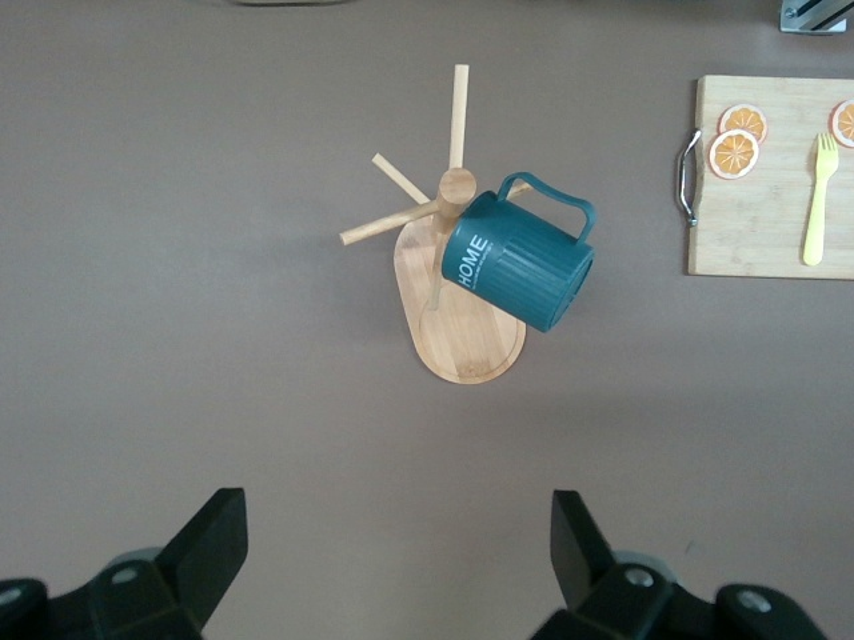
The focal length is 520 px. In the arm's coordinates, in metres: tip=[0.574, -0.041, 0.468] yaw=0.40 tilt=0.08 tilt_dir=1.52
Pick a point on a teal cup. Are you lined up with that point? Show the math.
Teal cup: at (509, 256)
Going straight down, the gripper lands at: (411, 368)
Offset right in the picture: about 0.076 m
Offset up in the picture: about 0.108 m
Picture right, in the arm's axes = (cos(yaw), sin(yaw)) = (cos(0.40), sin(0.40)) = (0.921, 0.389)
Picture up, in the arm's axes = (-sin(yaw), cos(yaw)) = (-0.389, 0.921)
Move = offset right * picture right + offset up * picture up = 0.076 * (0.921, 0.389) + 0.108 * (-0.389, 0.921) = (0.028, 0.129) m
New position = tip + move = (0.574, -0.041) + (0.028, 0.129) = (0.602, 0.088) m
Distance to move = sqrt(0.028^2 + 0.129^2) = 0.132 m
Lined up (within 0.02 m)? 0.132 >= 0.02, so no
